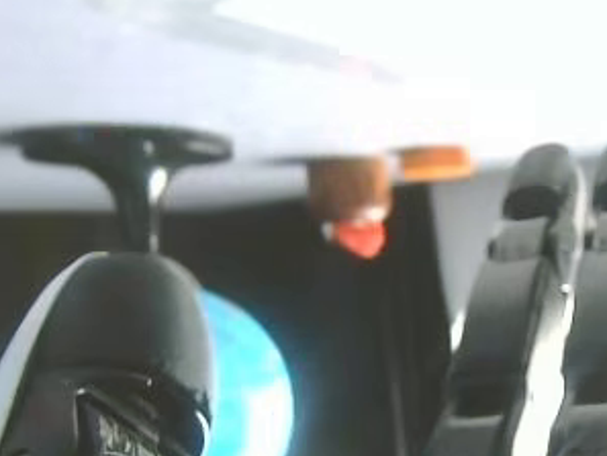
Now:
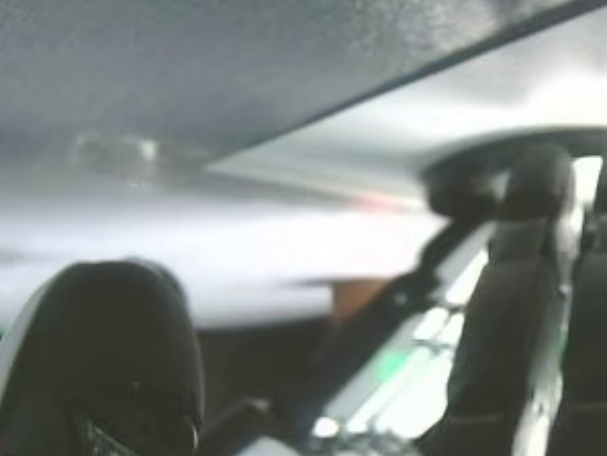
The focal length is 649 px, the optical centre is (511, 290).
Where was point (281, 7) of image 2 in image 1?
out of view
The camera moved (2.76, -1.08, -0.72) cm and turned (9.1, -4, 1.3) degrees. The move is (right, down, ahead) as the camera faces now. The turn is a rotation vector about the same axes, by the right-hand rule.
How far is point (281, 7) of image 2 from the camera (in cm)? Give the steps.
Match in image 1: out of view, so can't triangulate
Estimated depth ~ 12.9 cm
